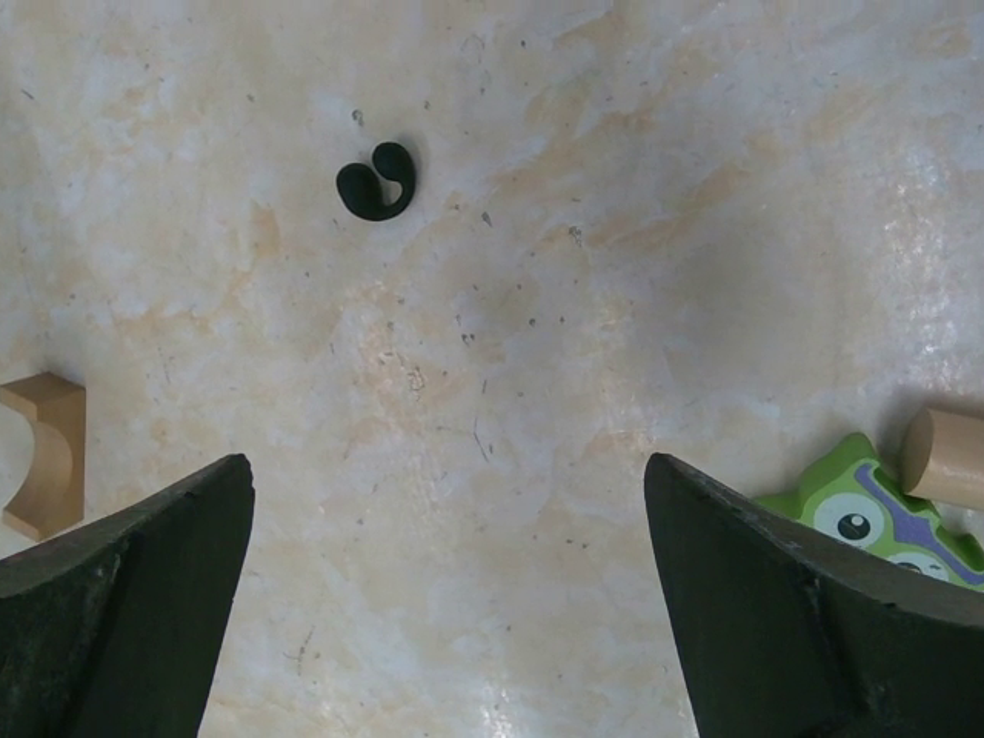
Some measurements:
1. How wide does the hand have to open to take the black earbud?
1.9 centimetres.
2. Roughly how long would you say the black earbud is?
2.6 centimetres.
